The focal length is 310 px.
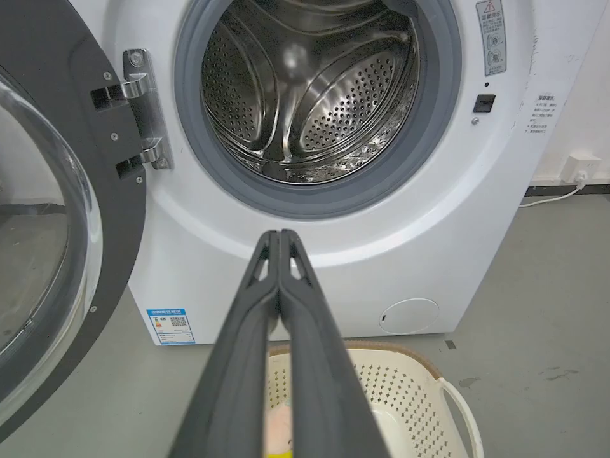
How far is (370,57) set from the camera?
67.3 centimetres

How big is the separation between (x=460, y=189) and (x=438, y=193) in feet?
0.10

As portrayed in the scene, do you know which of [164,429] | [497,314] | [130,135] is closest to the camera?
[130,135]

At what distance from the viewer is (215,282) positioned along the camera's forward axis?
50.5 centimetres

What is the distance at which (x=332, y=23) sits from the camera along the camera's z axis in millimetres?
634

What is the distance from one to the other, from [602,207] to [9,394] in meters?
1.53

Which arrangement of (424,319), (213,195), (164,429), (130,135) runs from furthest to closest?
(424,319) → (164,429) → (213,195) → (130,135)

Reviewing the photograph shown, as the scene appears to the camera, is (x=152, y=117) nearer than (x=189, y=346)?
Yes

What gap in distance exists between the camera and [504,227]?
0.49 meters

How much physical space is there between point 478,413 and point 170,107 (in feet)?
2.25

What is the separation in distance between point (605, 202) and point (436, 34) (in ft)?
3.94

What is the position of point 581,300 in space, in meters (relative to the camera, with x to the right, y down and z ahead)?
(0.667, 0.173, 0.764)

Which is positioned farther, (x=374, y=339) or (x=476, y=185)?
(x=374, y=339)

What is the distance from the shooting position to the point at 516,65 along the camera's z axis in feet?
1.18

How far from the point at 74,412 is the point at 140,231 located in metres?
0.42

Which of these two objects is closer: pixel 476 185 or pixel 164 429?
pixel 476 185

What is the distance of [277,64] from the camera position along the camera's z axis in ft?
2.21

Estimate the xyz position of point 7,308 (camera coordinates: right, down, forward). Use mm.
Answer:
(-279, 75, 269)

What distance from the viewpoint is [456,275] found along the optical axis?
54.6 centimetres

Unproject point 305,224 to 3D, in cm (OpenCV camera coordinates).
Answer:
(-0.1, -0.6, 47.4)

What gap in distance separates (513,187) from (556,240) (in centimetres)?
67.9

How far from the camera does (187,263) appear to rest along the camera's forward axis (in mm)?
475

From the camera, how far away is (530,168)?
0.42 metres
